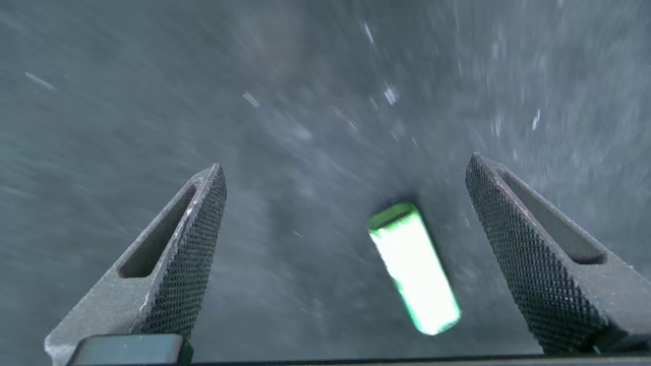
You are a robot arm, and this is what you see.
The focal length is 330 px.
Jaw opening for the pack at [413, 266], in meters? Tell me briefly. About 0.031 meters.
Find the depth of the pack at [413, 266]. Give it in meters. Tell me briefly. The camera is 0.193 meters from the pack at [413, 266].
